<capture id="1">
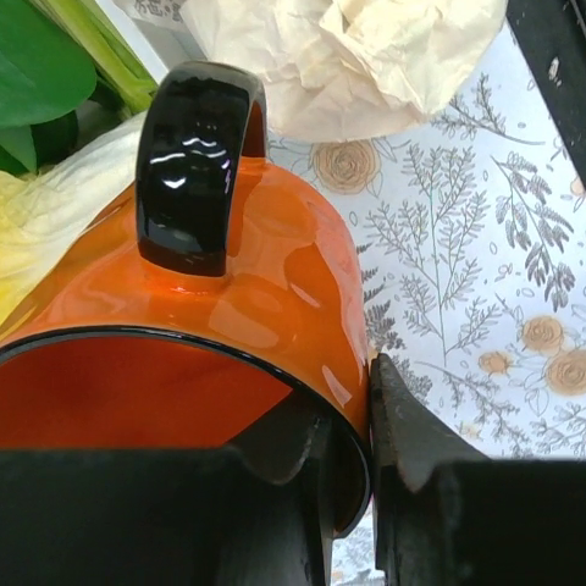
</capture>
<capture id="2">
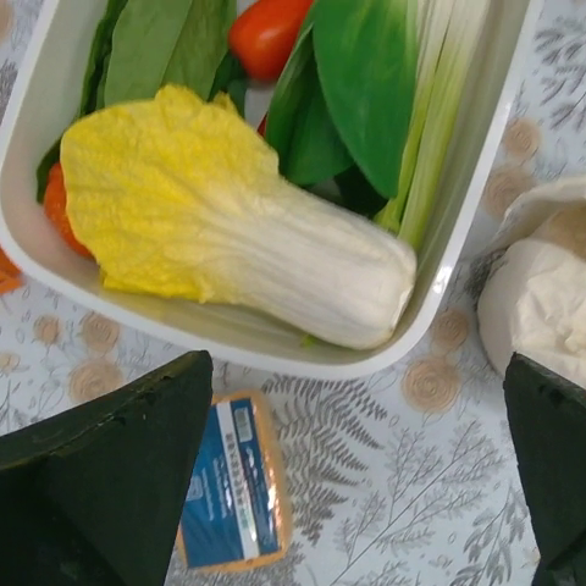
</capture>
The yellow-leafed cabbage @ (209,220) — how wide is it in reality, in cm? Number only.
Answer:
10.3
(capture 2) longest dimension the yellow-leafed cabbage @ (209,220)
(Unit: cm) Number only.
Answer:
20.0
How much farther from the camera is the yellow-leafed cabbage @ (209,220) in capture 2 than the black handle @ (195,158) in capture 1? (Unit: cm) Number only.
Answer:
20.4
